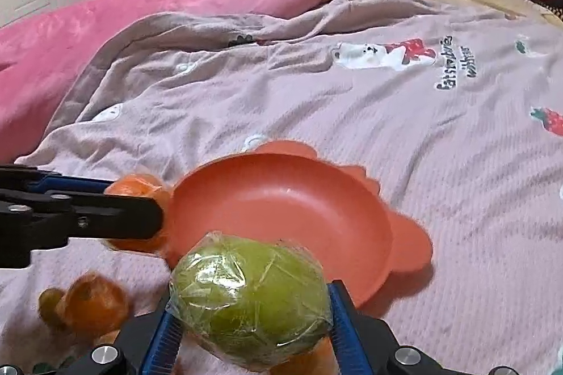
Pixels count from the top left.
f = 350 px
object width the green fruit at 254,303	0.048 meters
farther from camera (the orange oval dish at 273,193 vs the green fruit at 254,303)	the orange oval dish
